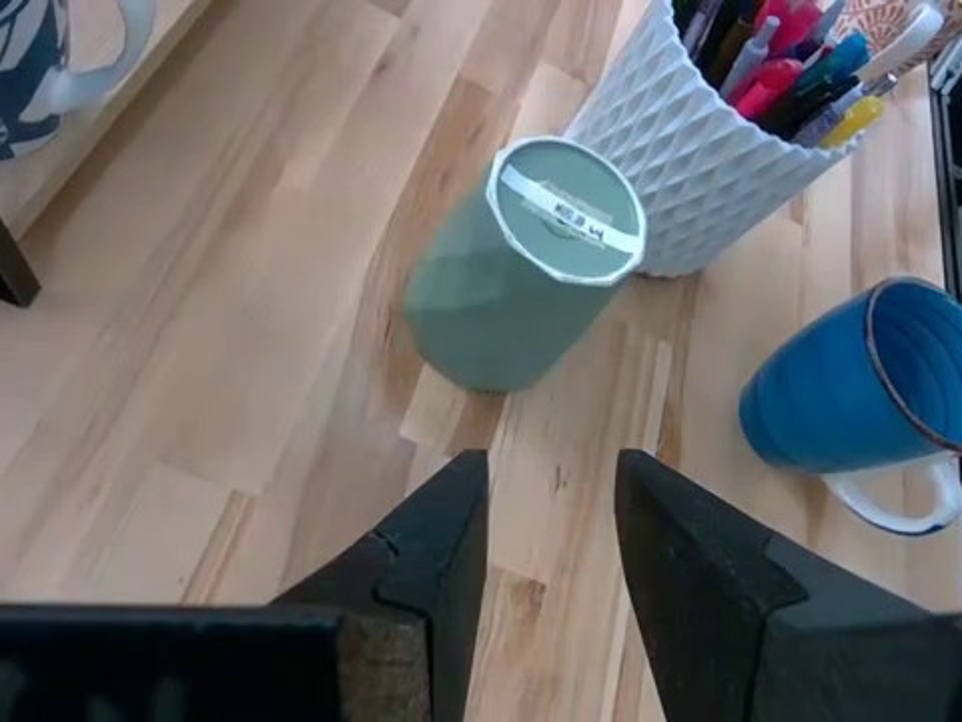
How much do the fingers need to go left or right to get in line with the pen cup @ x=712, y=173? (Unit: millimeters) About 88 millimeters right.
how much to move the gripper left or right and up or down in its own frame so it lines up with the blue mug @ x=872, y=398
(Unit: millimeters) Shift 154 millimeters right and 55 millimeters down.
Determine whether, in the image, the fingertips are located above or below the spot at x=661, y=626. The fingertips appear above the spot at x=661, y=626 in the image.
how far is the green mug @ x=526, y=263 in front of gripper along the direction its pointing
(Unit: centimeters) Approximately 14.2 centimeters.
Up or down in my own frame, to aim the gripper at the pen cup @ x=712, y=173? Shift up.
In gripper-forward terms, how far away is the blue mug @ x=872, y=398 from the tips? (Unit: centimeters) 16.8 centimeters or so.
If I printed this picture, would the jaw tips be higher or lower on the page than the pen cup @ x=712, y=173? The jaw tips are lower in the picture.
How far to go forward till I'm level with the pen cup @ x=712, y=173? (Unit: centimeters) Roughly 22.0 centimeters ahead of the tips.
